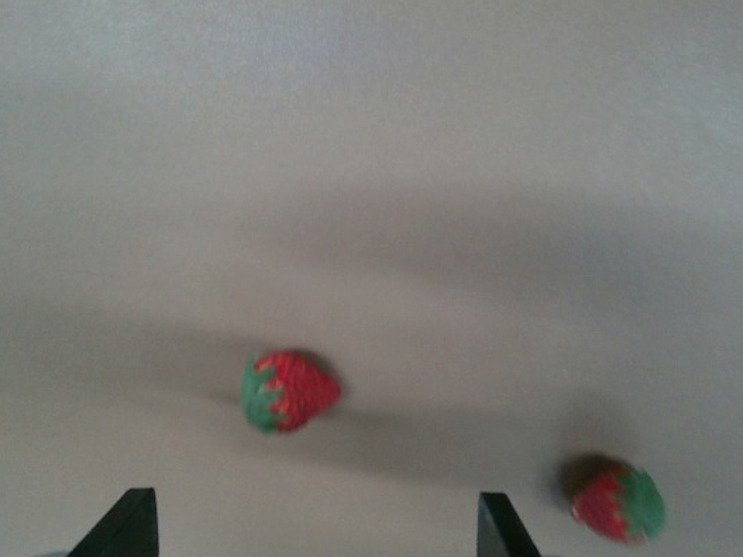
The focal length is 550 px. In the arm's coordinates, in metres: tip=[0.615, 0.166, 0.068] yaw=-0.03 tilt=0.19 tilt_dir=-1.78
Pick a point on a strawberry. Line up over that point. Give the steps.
Strawberry: pixel (288, 391)
Spot straight below the gripper: (335, 407)
Error right in the picture ≈ -0.015 m
Error up in the picture ≈ 0.016 m
Picture right, in the arm's axes = (cos(yaw), sin(yaw)) = (cos(-0.03), sin(-0.03)) = (1.000, -0.030)
Picture up, in the arm's axes = (-sin(yaw), cos(yaw)) = (0.030, 1.000)
Move = error right · picture right + error up · picture up = -0.015 · (1.000, -0.030) + 0.016 · (0.030, 1.000) = (-0.015, 0.016) m
Target = tip + move = (0.615, 0.166) + (-0.015, 0.016) = (0.600, 0.182) m
Length of the move = √((-0.015)² + 0.016²) = 0.022 m
Lined up before the move (within 0.02 m)? 0.022 ≥ 0.02, so no
